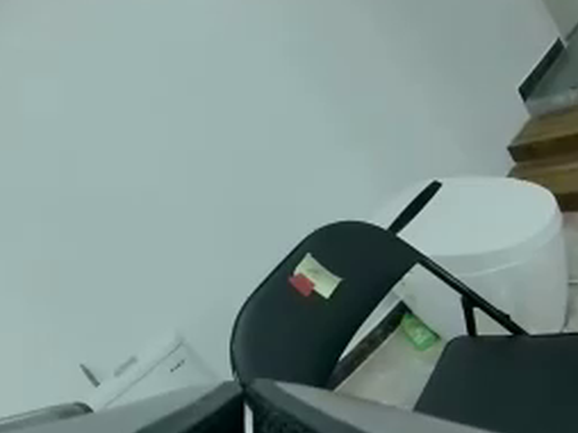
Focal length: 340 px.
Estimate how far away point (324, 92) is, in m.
1.419
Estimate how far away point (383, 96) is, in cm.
148.0
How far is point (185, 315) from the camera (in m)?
1.262
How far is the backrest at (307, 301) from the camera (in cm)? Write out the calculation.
True size ≈ 18.7 cm
Edge pixels: (269, 273), (352, 334)
Size in pixels = √((352 - 269)² + (334 - 273)²) = 103 px
Depth = focal length × true size / size in pixels = 340 × 18.7 / 103 = 61.7 cm
